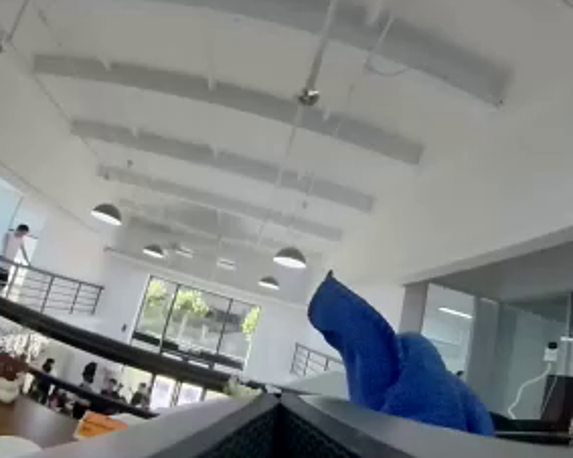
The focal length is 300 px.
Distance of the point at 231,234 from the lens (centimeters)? 662.8 cm
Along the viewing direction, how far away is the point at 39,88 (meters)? 3.752 m
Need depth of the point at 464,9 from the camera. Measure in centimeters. 188.1 cm
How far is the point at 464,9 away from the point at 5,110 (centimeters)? 557.0 cm
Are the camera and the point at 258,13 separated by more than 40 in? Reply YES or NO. YES
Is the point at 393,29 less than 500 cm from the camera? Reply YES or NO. YES
